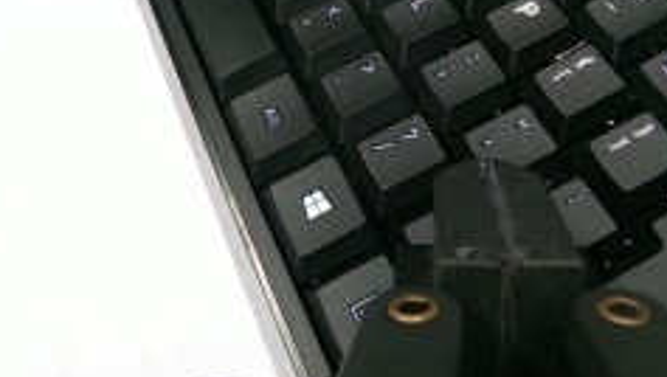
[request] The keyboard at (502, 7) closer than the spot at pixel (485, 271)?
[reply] Nope
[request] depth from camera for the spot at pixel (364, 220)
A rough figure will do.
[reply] Its depth is about 12 centimetres.
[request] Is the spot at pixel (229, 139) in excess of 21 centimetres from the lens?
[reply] Nope
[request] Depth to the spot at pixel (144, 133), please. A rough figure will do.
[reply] Around 16 centimetres.
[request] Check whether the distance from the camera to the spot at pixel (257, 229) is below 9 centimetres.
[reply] Nope
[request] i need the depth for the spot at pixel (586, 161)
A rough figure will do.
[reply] It's 11 centimetres away.
